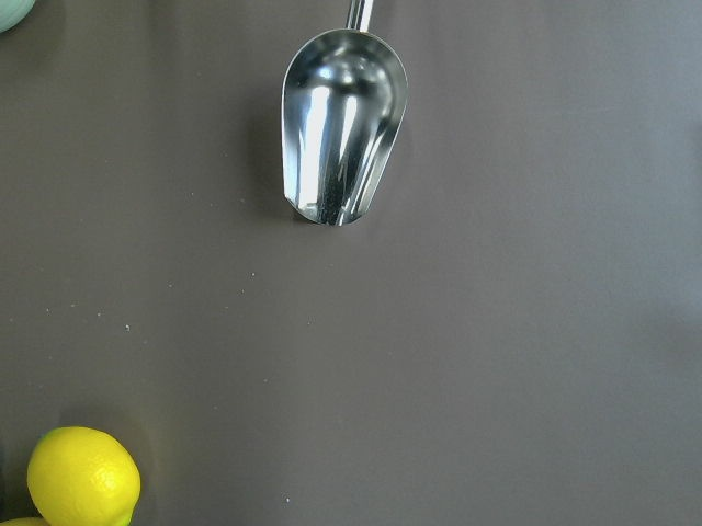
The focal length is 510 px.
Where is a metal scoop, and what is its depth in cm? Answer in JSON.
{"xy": [344, 84], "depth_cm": 40.8}
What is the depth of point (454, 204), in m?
0.415
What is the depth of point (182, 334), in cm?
41.7
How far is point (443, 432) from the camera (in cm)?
39.7
